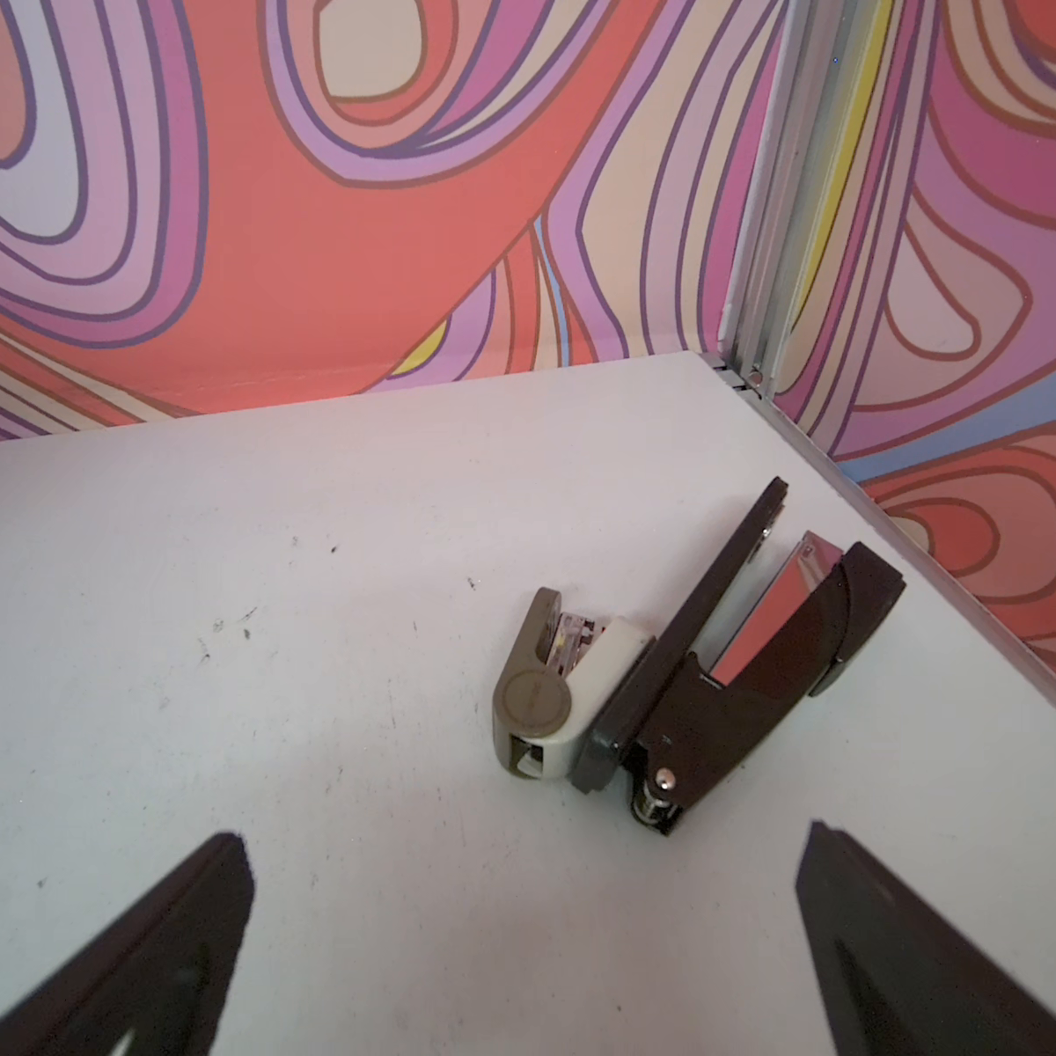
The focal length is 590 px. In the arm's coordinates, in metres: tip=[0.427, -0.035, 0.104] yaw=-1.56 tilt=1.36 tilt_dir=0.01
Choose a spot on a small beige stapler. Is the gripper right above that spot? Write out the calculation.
Small beige stapler: pixel (559, 693)
Spot straight below the gripper: (535, 1035)
Offset right in the picture: about 0.007 m
Offset up in the picture: about 0.079 m
Picture right, in the arm's axes = (cos(yaw), sin(yaw)) = (cos(-1.56), sin(-1.56)) = (0.011, -1.000)
Picture up, in the arm's axes = (-sin(yaw), cos(yaw)) = (1.000, 0.011)
Move = offset right * picture right + offset up * picture up = 0.007 * (0.011, -1.000) + 0.079 * (1.000, 0.011) = (0.079, -0.006) m
New position = tip + move = (0.427, -0.035) + (0.079, -0.006) = (0.506, -0.041) m
Length of the move = sqrt(0.079^2 + (-0.006)^2) = 0.079 m
Lined up (within 0.02 m)? 0.079 >= 0.02, so no
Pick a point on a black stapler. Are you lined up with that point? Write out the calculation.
Black stapler: pixel (741, 660)
Spot straight below the gripper: (535, 1035)
Offset right in the picture: about 0.075 m
Offset up in the picture: about 0.100 m
Picture right, in the arm's axes = (cos(yaw), sin(yaw)) = (cos(-1.56), sin(-1.56)) = (0.011, -1.000)
Picture up, in the arm's axes = (-sin(yaw), cos(yaw)) = (1.000, 0.011)
Move = offset right * picture right + offset up * picture up = 0.075 * (0.011, -1.000) + 0.100 * (1.000, 0.011) = (0.101, -0.074) m
New position = tip + move = (0.427, -0.035) + (0.101, -0.074) = (0.528, -0.109) m
Length of the move = sqrt(0.101^2 + (-0.074)^2) = 0.125 m
Lined up (within 0.02 m)? 0.125 >= 0.02, so no
